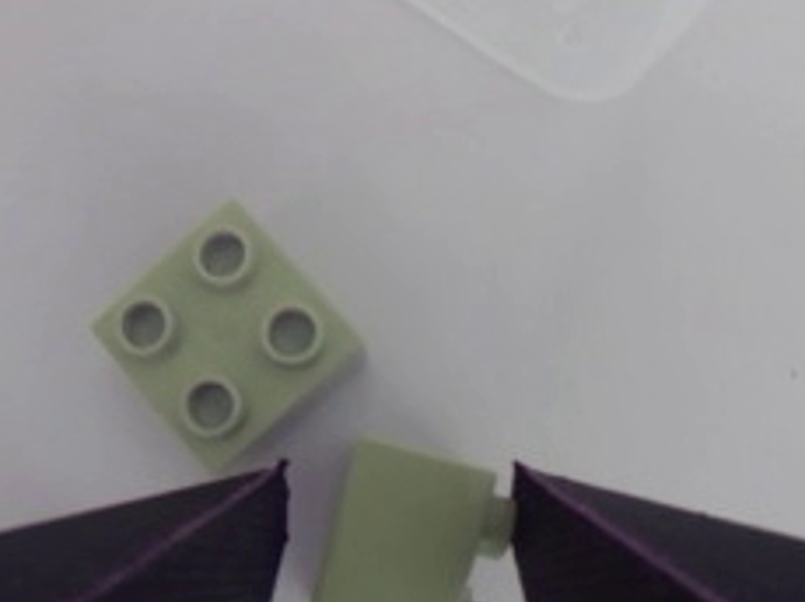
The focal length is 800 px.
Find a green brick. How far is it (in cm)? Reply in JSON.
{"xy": [225, 337], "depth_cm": 11.7}
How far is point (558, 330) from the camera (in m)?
0.138
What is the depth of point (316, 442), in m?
0.133
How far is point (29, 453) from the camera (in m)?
0.131
